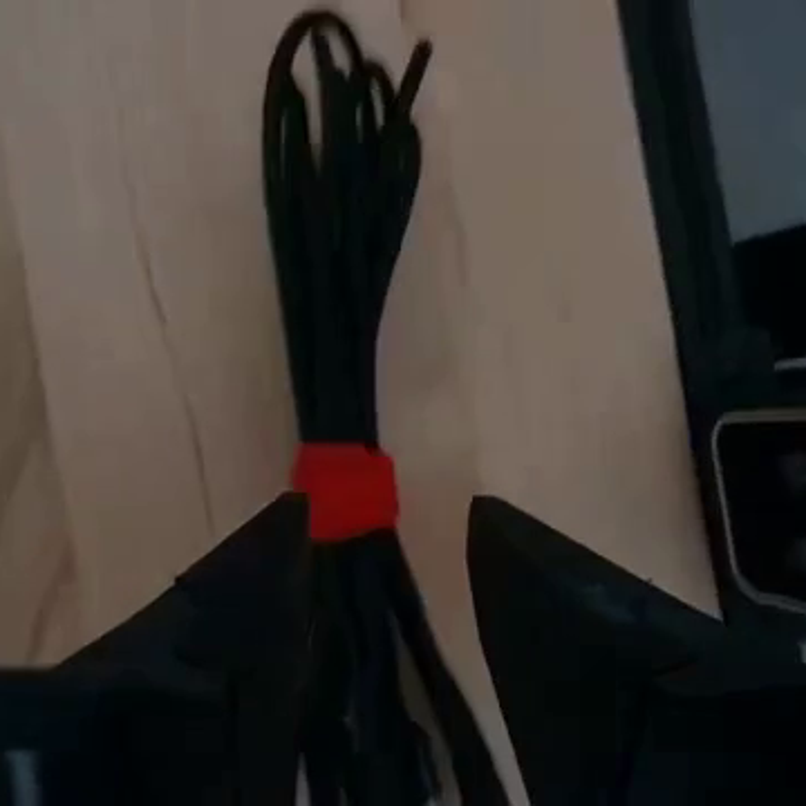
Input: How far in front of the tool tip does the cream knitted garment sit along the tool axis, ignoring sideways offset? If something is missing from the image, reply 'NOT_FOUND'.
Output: NOT_FOUND
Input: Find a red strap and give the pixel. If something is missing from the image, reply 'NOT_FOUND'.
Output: (341, 493)
